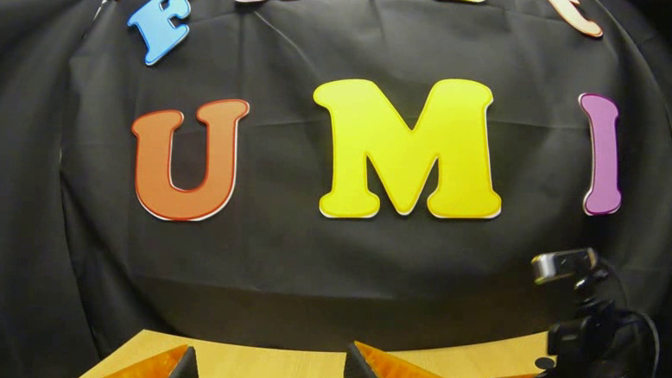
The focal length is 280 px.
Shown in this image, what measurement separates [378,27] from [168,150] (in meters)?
0.52

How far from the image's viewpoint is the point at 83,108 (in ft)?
1.43

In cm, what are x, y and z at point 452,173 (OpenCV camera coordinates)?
(20.4, -3.4, 44.9)

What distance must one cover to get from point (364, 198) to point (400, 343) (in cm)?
33.4

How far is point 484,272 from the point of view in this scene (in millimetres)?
442

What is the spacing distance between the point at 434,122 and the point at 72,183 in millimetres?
806

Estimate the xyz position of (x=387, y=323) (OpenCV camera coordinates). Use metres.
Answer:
(0.110, 0.274, 0.449)

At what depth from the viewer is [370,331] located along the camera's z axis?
0.45m

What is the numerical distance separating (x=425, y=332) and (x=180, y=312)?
0.51m

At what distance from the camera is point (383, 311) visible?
447mm

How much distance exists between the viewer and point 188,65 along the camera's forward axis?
1.576 ft

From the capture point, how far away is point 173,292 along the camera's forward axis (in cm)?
44.8

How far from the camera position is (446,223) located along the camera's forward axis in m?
0.45

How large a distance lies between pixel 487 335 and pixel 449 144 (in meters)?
0.46

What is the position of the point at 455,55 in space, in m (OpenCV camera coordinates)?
(0.262, -0.308, 0.460)

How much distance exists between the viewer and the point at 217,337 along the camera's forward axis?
457 mm

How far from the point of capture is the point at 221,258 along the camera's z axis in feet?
1.48

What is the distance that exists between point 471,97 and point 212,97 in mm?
495
